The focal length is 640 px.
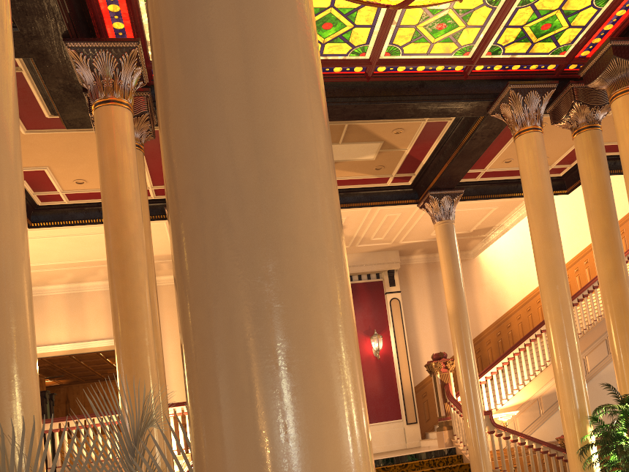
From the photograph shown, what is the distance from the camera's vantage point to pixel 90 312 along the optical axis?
1483 centimetres

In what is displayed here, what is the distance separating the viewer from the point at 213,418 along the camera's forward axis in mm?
1110

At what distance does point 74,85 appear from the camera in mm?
7161

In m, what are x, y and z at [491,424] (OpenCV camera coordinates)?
(2.99, 3.09, 10.03)

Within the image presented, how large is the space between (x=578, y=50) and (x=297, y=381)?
7.99m

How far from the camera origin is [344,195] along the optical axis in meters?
11.4

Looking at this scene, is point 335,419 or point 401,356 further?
point 401,356

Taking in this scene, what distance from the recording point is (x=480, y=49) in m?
7.80

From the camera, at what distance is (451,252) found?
10.8 metres

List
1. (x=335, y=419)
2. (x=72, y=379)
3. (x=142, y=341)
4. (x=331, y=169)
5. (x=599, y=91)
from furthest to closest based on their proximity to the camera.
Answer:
1. (x=72, y=379)
2. (x=599, y=91)
3. (x=142, y=341)
4. (x=331, y=169)
5. (x=335, y=419)

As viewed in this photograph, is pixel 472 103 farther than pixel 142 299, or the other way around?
pixel 472 103

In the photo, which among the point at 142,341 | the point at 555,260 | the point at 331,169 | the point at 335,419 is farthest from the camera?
the point at 555,260

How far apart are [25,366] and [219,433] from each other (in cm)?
109

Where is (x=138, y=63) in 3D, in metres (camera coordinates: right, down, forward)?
(-1.69, -1.60, 6.73)

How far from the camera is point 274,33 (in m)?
1.32

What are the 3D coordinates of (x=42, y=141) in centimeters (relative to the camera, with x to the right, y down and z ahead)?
(-342, -113, 875)

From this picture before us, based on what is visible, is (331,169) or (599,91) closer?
(331,169)

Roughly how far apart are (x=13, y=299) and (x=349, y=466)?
1.33m

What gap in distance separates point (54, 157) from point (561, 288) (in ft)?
22.4

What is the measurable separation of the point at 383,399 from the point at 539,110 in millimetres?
8628

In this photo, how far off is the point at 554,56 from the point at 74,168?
6.52m

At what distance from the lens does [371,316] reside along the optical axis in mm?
15394

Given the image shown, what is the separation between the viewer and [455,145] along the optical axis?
9.79 meters
